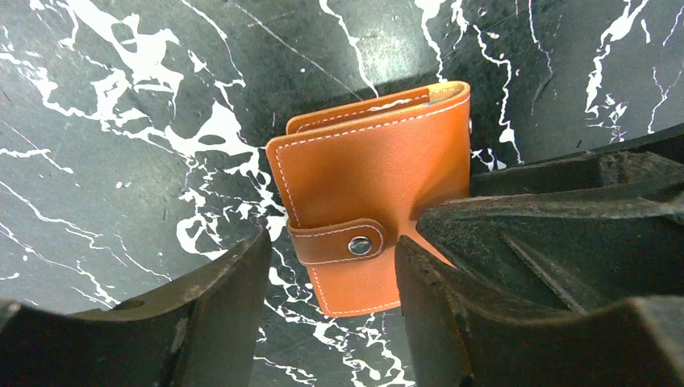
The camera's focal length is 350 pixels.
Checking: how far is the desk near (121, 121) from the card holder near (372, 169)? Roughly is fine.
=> 9 centimetres
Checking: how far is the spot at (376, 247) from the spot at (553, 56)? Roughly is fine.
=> 11 centimetres
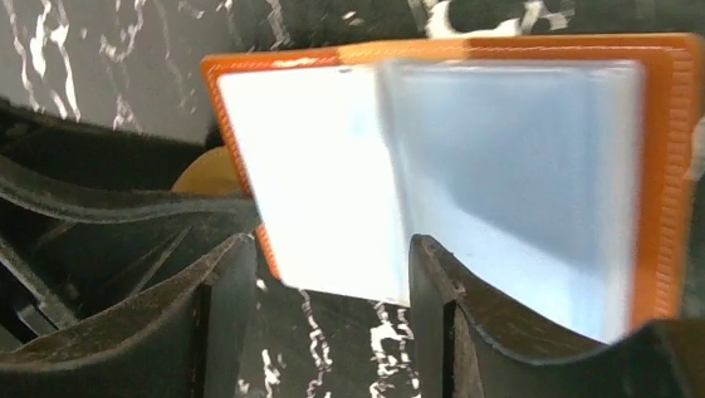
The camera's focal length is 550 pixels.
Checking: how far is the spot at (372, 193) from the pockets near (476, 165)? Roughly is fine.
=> 4 centimetres
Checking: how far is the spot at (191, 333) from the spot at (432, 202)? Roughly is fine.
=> 10 centimetres
